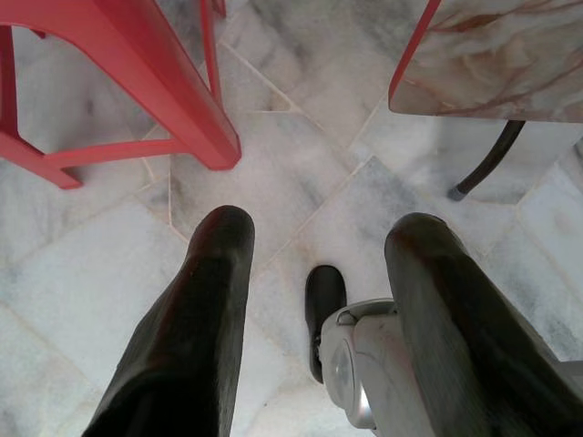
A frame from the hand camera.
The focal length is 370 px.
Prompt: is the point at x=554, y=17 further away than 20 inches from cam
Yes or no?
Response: no

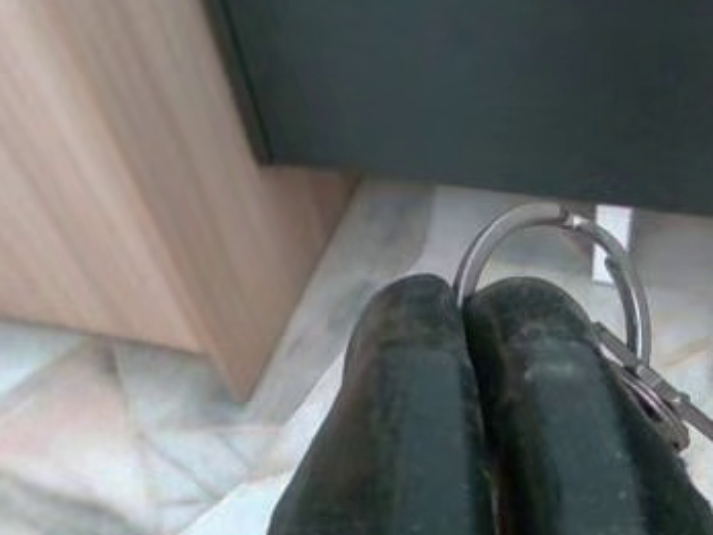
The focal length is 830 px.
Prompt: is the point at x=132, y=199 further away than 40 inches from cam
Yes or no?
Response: no

